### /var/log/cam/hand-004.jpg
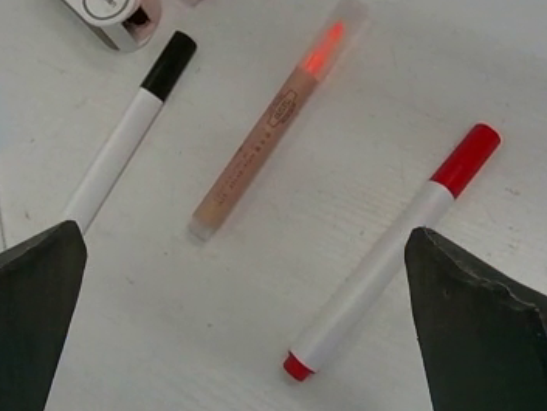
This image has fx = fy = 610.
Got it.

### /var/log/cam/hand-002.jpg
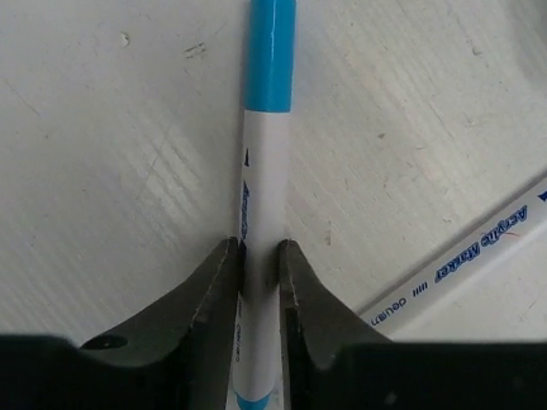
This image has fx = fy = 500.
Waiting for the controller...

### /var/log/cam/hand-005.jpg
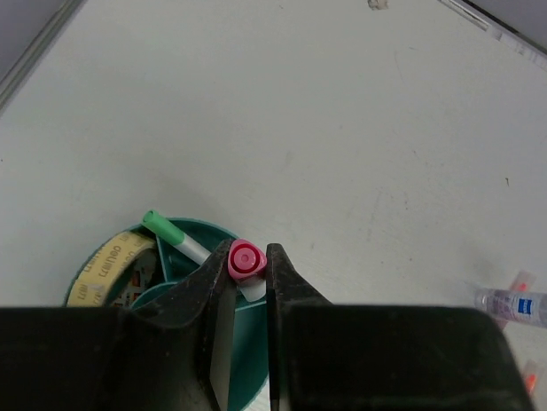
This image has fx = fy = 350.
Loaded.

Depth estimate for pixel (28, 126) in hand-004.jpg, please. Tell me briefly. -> The camera is 10.9 inches from pixel (28, 126) in hand-004.jpg.
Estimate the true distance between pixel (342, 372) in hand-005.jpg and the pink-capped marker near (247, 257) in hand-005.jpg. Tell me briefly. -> approx 3.6 inches
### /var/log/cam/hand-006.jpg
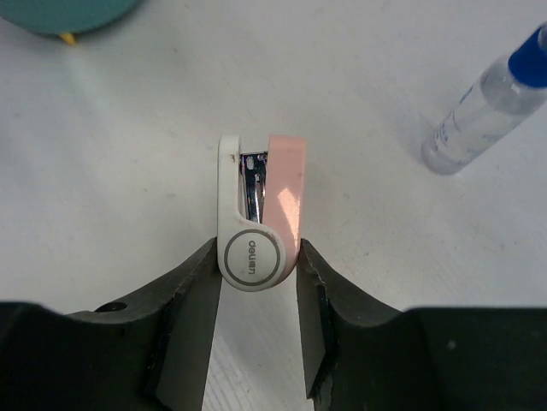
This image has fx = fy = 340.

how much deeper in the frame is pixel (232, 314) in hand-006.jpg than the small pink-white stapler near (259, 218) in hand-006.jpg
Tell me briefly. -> The gap is 3.2 inches.
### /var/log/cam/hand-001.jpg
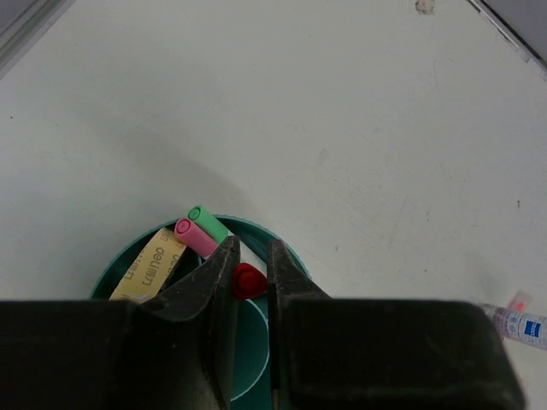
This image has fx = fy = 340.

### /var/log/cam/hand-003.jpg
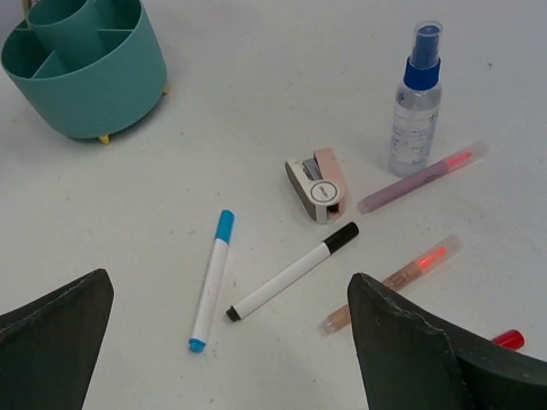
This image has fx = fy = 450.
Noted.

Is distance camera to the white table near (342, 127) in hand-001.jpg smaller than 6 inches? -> No
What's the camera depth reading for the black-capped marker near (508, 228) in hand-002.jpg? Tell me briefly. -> Somewhere near 5.6 inches.
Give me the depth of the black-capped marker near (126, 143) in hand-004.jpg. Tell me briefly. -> Around 10.3 inches.
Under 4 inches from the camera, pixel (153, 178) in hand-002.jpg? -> No
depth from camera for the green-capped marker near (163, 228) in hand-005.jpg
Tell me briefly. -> About 9.0 inches from the camera.
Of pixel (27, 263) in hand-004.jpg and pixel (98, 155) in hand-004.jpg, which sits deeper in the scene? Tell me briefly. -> Pixel (98, 155) in hand-004.jpg.
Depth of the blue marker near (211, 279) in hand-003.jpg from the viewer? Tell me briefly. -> The blue marker near (211, 279) in hand-003.jpg sits about 13.7 inches away.
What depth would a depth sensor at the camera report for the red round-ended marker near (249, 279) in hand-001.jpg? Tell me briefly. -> The depth is 4.7 inches.
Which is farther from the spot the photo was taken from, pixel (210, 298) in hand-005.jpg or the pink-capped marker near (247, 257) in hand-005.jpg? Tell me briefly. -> the pink-capped marker near (247, 257) in hand-005.jpg
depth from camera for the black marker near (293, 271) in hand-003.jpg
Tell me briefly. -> The depth is 13.4 inches.
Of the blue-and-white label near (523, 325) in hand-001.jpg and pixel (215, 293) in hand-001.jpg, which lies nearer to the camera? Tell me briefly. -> It looks like pixel (215, 293) in hand-001.jpg is nearer.
